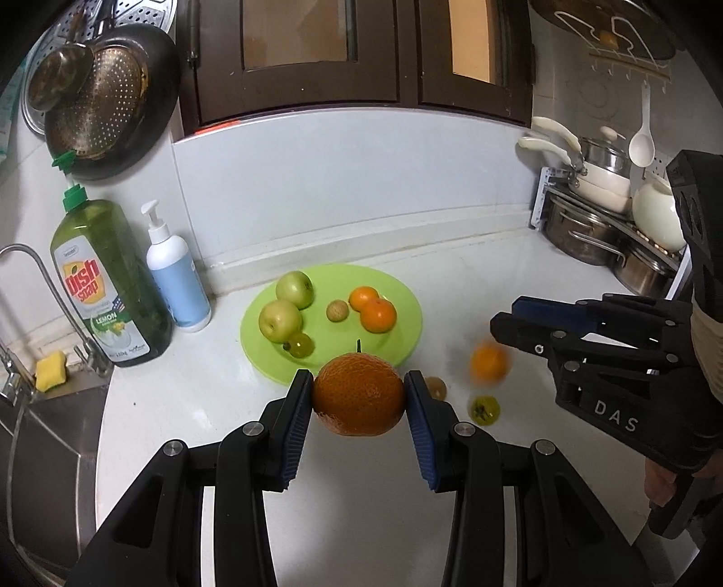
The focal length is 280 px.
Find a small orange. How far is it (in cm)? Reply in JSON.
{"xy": [377, 316], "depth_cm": 30.8}
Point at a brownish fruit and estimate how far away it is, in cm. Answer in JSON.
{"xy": [357, 396], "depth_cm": 10.1}
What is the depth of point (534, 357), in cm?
28.8
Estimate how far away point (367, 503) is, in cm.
18.4
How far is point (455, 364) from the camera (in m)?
0.293
